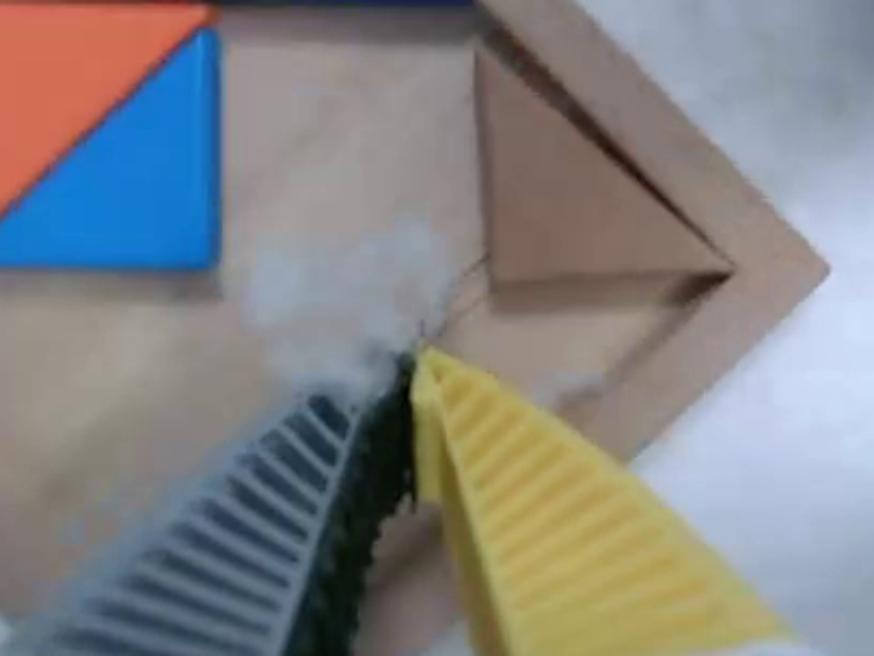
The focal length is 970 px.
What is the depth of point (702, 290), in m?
0.14
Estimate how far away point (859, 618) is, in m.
0.15
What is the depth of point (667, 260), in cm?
14.2
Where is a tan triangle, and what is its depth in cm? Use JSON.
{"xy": [566, 214], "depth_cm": 14.2}
